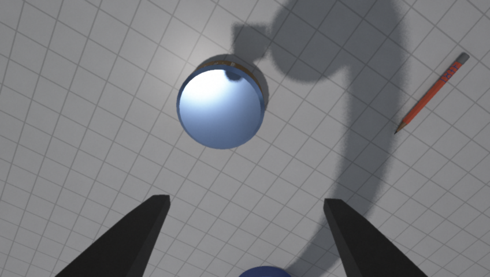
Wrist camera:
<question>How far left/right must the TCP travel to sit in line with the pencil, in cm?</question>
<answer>I'd say 18.7 centimeters to the right.</answer>
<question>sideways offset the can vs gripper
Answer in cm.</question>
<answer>It comes to 2.6 centimeters to the left.</answer>
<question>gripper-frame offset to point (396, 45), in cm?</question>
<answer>Looks like 14.3 centimeters to the right, 5.5 centimeters up and 18.1 centimeters forward.</answer>
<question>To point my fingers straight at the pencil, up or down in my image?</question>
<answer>Up, in the image.</answer>
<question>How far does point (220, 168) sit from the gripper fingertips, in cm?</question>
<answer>The fingertips are 20.4 centimeters from point (220, 168).</answer>
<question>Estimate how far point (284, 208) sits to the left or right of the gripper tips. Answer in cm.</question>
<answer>It's 4.6 centimeters to the right.</answer>
